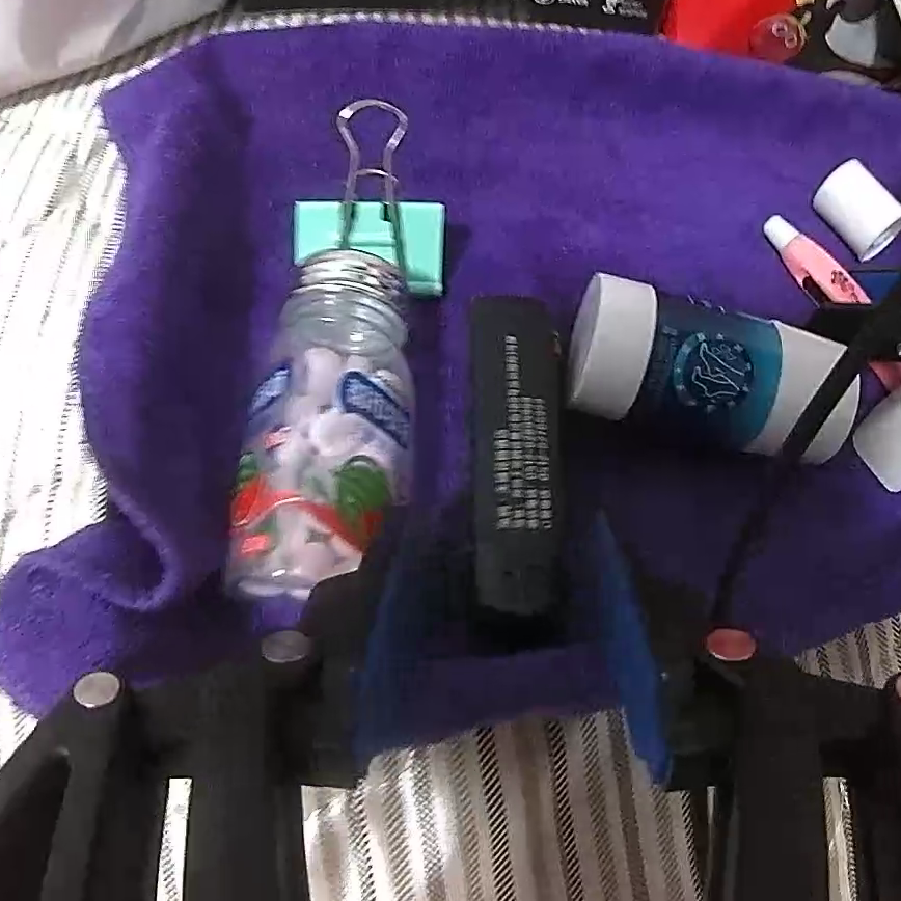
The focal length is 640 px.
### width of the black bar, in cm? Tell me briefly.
Approximately 1.9 cm.

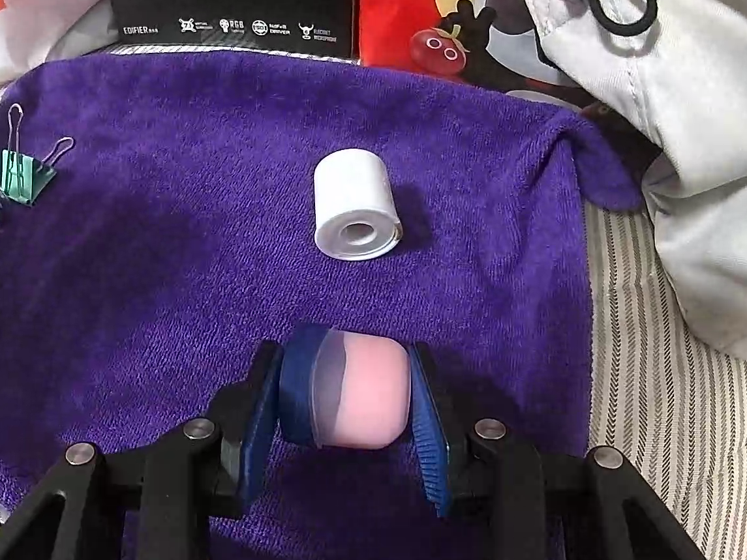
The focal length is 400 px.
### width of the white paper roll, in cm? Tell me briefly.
Approximately 2.7 cm.

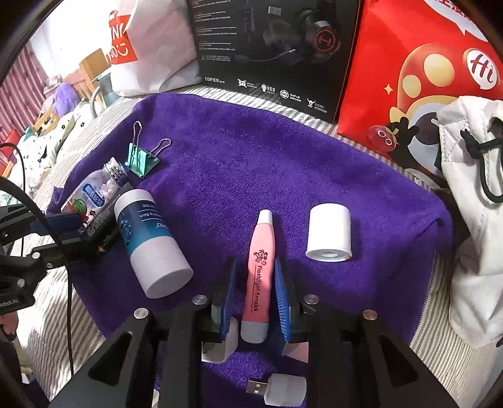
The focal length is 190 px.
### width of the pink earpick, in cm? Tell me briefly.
Approximately 1.5 cm.

